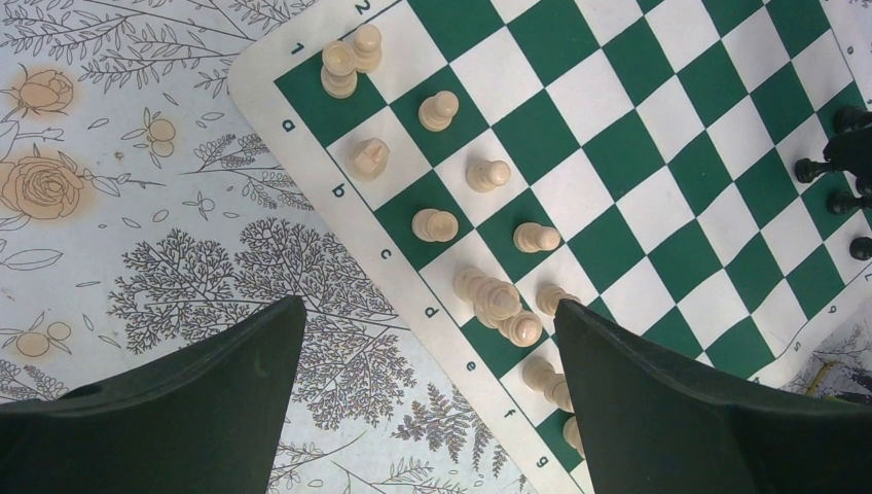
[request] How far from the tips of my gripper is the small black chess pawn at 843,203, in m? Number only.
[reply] 0.297
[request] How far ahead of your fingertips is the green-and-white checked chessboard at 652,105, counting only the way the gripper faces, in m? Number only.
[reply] 0.139
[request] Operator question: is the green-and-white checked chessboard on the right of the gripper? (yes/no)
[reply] Yes.
